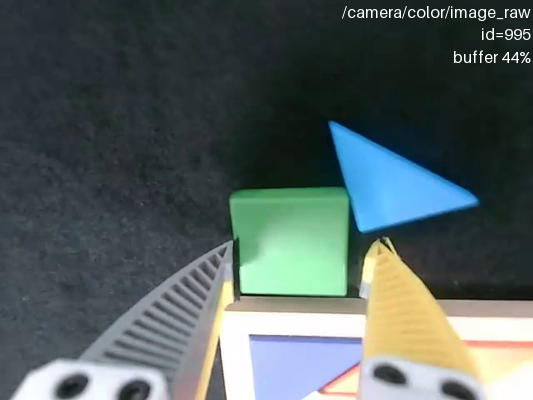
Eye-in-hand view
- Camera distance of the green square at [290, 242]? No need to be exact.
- approx. 11 cm
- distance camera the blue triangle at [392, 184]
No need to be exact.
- approx. 11 cm
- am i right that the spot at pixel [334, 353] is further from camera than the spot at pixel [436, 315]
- yes
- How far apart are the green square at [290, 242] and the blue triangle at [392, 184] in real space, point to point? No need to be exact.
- approx. 3 cm
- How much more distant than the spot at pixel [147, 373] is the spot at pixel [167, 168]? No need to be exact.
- approx. 5 cm
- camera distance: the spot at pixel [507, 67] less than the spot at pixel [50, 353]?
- yes
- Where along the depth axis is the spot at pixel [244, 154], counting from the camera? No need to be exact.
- approx. 12 cm
